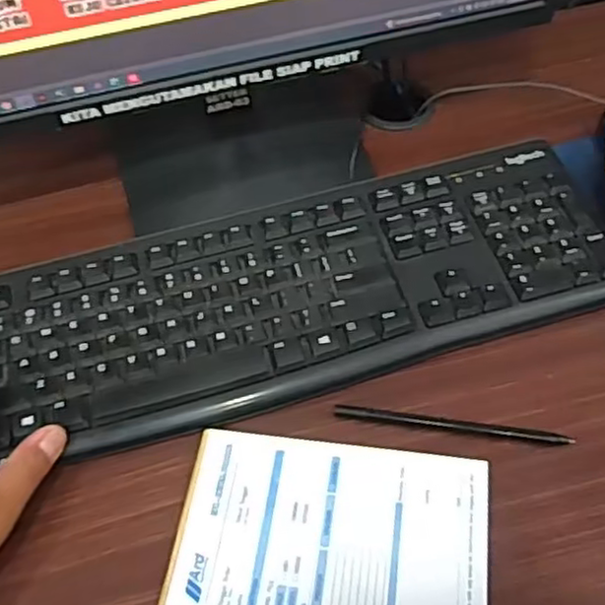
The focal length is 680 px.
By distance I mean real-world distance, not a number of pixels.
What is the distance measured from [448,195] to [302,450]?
214mm

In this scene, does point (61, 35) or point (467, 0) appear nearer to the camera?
point (61, 35)

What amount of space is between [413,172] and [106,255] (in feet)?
0.755

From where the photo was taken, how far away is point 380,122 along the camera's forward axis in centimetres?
57.5

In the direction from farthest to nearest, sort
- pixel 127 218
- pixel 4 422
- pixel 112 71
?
pixel 127 218 → pixel 112 71 → pixel 4 422

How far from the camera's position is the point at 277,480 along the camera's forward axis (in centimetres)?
39.2

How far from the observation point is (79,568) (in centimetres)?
38.1

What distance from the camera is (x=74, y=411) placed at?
0.413m

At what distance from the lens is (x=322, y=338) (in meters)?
0.431

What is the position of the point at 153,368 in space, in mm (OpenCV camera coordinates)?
(-94, 41, 429)

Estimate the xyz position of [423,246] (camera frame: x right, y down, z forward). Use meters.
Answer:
(0.082, -0.038, 0.466)

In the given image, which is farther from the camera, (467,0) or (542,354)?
(467,0)

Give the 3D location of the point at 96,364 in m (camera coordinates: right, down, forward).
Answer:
(-0.130, 0.039, 0.432)

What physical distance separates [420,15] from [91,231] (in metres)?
0.291

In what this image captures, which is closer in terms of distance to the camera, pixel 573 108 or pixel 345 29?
pixel 345 29

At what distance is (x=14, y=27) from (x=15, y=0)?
1.7 centimetres

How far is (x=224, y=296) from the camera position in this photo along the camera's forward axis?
1.490 ft

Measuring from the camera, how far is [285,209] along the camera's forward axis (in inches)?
19.43

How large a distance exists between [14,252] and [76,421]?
18.4 centimetres

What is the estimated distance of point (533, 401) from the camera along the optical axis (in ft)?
1.370

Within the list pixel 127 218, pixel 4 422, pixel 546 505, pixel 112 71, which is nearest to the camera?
pixel 546 505

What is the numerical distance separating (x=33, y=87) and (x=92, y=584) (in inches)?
12.42

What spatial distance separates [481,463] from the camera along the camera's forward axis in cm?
38.9
